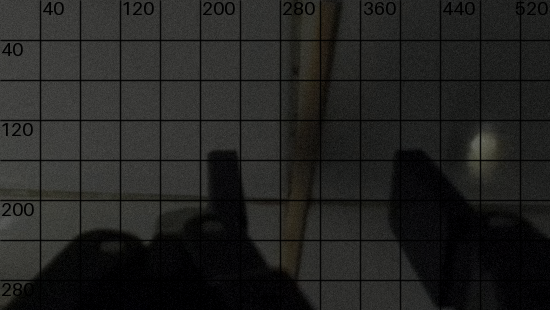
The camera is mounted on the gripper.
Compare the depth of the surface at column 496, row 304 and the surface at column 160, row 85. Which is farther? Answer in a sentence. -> It's the surface at column 160, row 85.
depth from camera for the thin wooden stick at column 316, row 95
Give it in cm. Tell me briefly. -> Depth: 18.3 centimetres.
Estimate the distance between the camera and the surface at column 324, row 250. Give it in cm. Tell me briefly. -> Around 20.2 centimetres.
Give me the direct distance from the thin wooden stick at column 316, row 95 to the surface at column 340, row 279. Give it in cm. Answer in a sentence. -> I get 5.8 centimetres.
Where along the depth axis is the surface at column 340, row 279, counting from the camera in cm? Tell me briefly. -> Roughly 20.6 centimetres.
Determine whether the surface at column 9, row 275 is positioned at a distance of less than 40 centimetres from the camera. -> yes
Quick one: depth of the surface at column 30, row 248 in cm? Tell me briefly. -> Roughly 20.3 centimetres.
